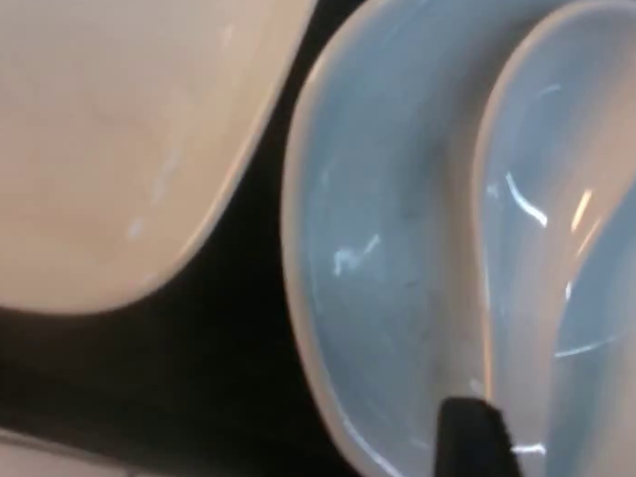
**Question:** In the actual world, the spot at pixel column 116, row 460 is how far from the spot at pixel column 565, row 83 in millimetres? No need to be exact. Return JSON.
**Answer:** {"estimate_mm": 145}

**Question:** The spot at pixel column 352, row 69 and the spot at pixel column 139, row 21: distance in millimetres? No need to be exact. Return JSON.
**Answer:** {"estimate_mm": 49}

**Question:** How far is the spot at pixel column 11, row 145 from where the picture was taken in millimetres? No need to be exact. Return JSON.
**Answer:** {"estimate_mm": 183}

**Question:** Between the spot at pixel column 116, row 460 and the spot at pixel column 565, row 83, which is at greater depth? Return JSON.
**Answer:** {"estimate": "spot at pixel column 116, row 460"}

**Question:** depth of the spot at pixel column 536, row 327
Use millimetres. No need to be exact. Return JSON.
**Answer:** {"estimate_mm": 198}

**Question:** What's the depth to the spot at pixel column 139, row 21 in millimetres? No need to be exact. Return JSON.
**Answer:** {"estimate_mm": 180}

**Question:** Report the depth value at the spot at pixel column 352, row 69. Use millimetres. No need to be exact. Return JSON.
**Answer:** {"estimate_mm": 167}

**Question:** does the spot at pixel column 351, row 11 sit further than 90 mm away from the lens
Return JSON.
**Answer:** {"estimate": true}

